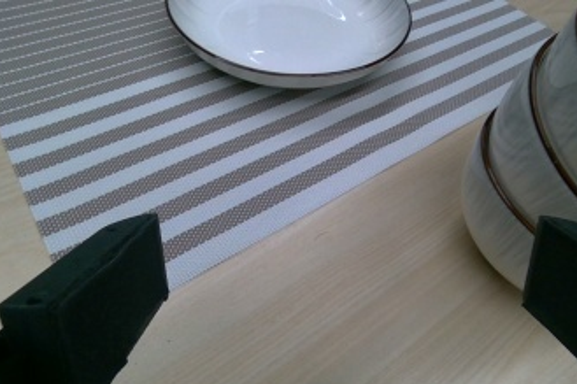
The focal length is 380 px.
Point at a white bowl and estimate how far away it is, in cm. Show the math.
Location: (502, 235)
Endpoints: (472, 149), (519, 288)
Size in pixels = sqrt((519 - 472)^2 + (288 - 149)^2) = 147 px
True size: about 7.0 cm
Distance from the camera = focal length * true size / size in pixels = 380 * 7.0 / 147 = 18.1 cm
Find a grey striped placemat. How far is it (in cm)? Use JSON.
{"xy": [139, 134], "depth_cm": 23.8}
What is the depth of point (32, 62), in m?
0.264
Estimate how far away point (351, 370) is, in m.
0.175
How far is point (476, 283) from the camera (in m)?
0.206
